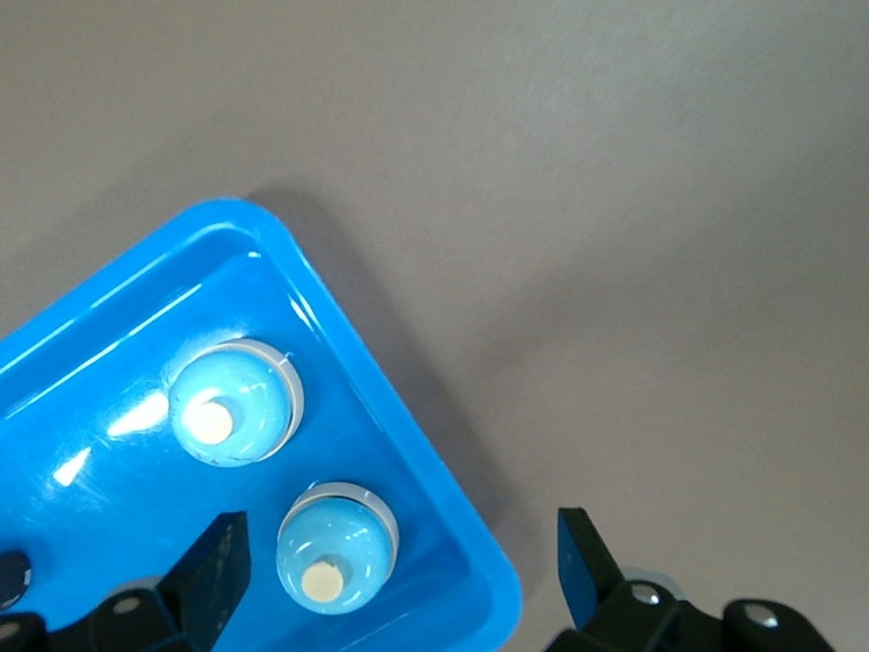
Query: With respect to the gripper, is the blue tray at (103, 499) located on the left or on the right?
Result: left
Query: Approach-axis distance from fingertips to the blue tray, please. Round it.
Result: 0.13 meters
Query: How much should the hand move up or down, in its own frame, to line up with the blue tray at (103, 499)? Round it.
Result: down by 0.05 meters
